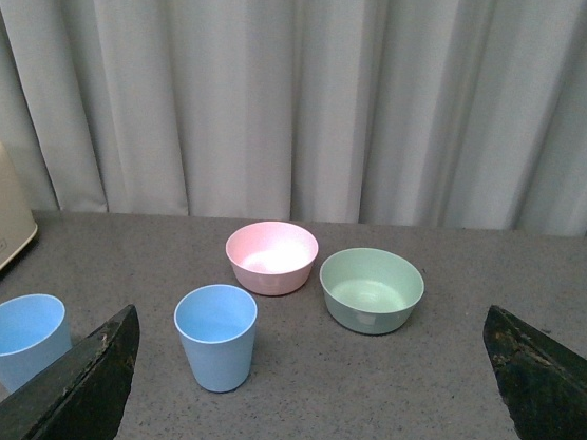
camera image wise should i go up or down to be aiming at the blue cup near (215, 317)
down

If the hand keeps moving straight where it points, how far until the fingertips are level with the blue cup near (215, 317)? A rough figure will do.
about 10 inches

Is the blue cup near (215, 317) leftwards compared to the claw?
yes

